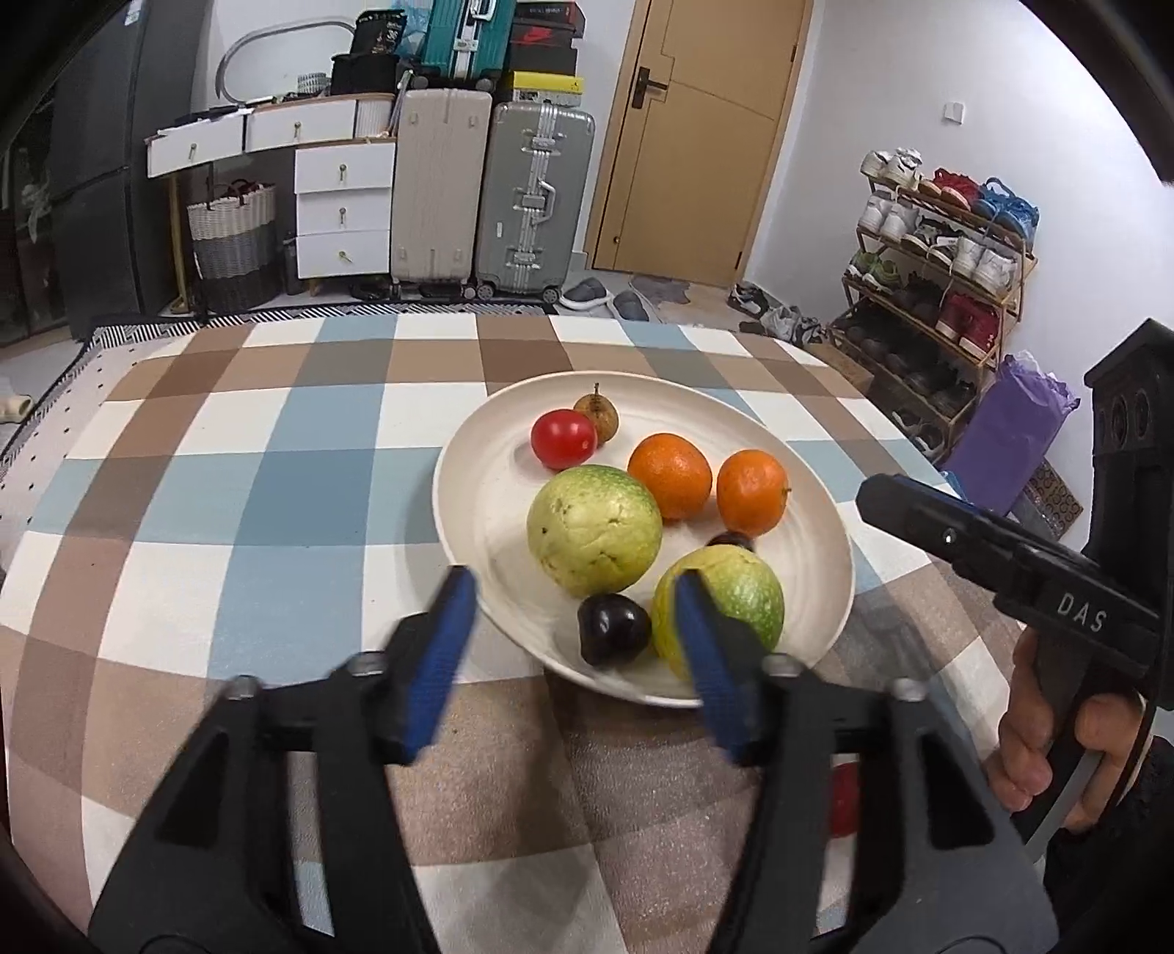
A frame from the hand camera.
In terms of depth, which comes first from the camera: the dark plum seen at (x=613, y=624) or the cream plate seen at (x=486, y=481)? It looks like the dark plum is nearer.
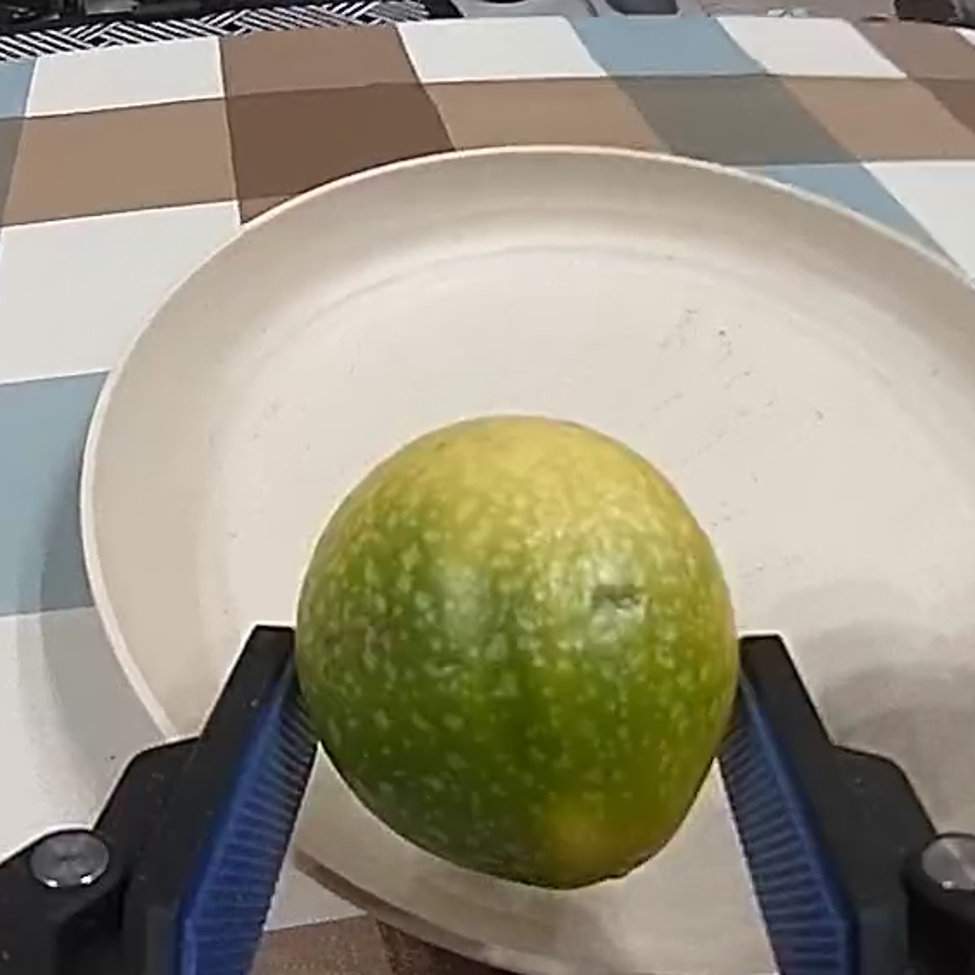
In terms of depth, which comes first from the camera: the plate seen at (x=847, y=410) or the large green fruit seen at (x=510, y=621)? It looks like the large green fruit is nearer.
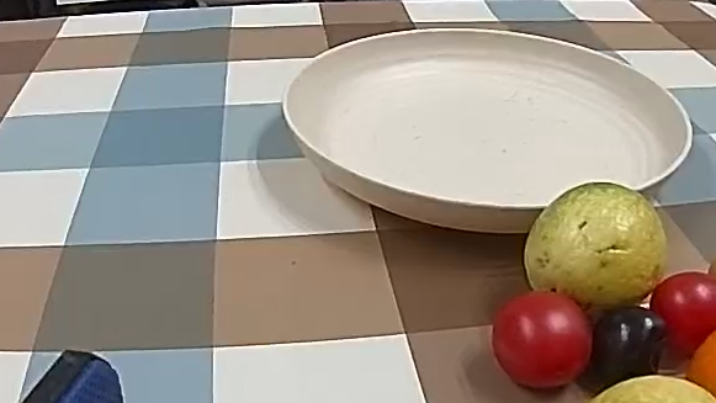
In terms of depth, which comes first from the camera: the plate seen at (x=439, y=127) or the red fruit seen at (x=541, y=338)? It looks like the red fruit is nearer.
